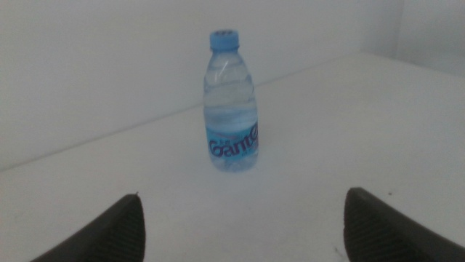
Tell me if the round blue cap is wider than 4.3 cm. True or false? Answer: false
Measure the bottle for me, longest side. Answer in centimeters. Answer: 16.5 cm
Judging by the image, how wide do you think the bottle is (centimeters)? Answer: 6.0 cm
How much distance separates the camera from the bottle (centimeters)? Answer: 36.2 cm
